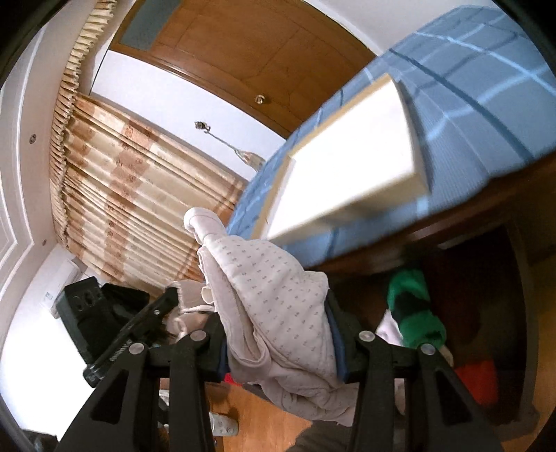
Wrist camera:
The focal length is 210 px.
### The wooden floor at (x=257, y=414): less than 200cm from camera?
Yes.

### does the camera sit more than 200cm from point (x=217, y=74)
No.

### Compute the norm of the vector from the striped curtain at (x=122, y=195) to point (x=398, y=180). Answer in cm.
198.3

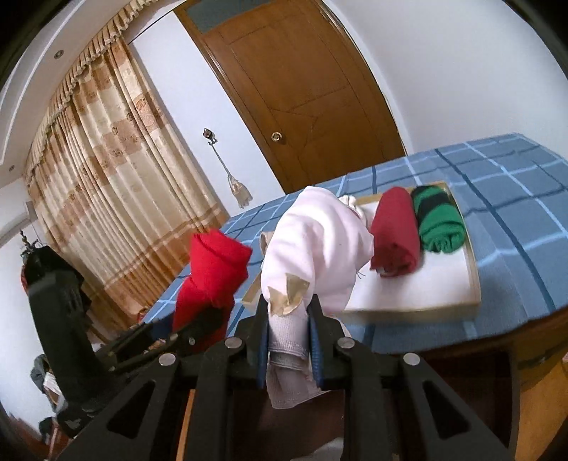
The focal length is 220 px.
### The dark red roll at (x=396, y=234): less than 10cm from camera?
No.

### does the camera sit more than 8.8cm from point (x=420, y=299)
Yes.

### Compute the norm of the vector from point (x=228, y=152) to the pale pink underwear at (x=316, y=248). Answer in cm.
134.4

